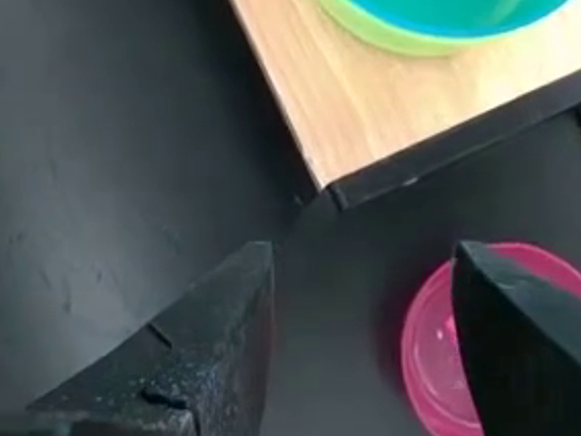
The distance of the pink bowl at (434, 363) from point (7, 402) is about 9.7 inches.
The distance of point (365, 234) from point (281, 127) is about 3.3 inches.
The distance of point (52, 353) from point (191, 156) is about 5.4 inches.
